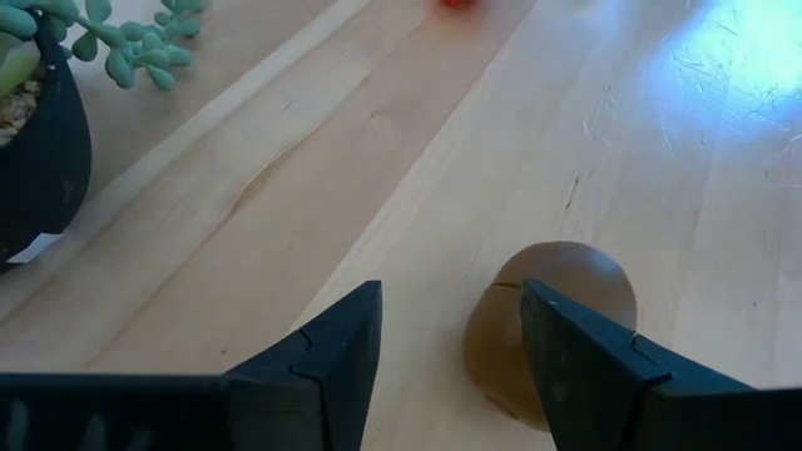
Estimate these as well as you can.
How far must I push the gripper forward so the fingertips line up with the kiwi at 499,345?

10 millimeters.

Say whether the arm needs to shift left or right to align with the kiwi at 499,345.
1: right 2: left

1

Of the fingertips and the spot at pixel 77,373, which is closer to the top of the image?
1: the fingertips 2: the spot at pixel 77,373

1

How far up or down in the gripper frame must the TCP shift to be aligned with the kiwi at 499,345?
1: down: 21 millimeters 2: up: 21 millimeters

1

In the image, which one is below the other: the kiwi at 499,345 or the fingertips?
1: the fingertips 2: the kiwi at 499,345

2

